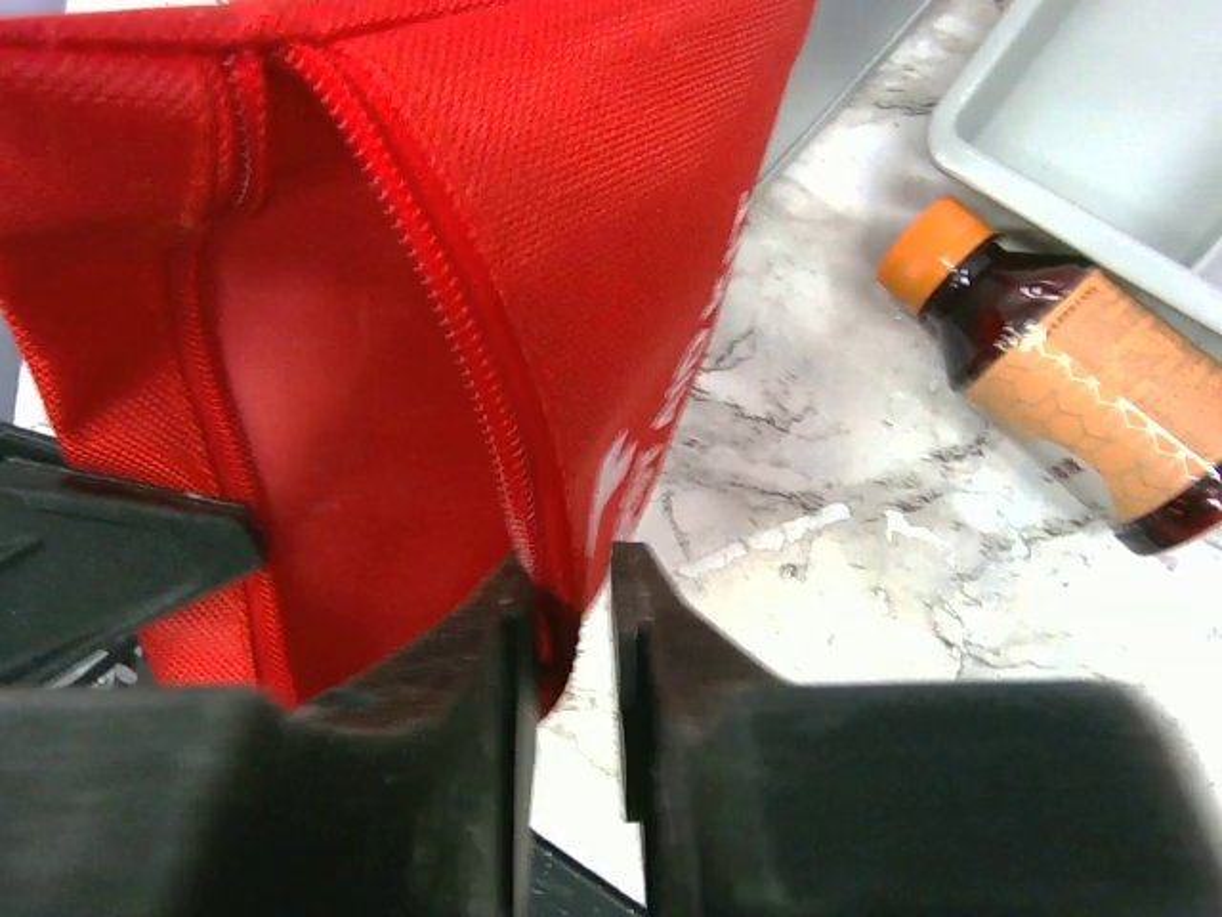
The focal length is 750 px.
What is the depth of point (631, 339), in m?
0.118
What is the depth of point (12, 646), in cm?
13.2
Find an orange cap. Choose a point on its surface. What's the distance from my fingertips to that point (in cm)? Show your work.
Where the fingertips would meet: at (580, 554), depth ≈ 14.9 cm
Orange cap: at (948, 230), depth ≈ 18.9 cm
Ahead = object depth - fingertip depth = 18.9 - 14.9 = 4.0 cm
Right of the fingertips ≈ 9.1 cm
Down from the fingertips ≈ -7.7 cm
Straight-line distance = √(ahead² + right² + down²) = √(4.0² + 9.1² + (-7.7)²) = 12.6 cm
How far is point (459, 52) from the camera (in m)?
0.097
